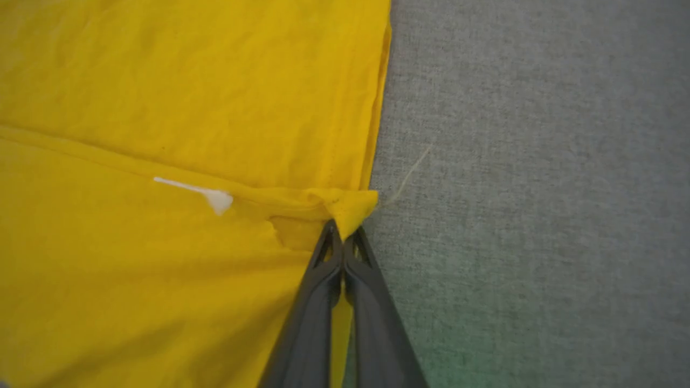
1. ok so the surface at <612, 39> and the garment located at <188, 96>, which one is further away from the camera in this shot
the surface at <612, 39>
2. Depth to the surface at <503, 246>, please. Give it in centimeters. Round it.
10 cm
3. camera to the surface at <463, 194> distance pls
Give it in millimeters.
104 mm
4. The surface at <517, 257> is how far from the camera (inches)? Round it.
4 in
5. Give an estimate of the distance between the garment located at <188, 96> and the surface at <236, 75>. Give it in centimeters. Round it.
2 cm
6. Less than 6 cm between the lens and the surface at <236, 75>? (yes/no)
no
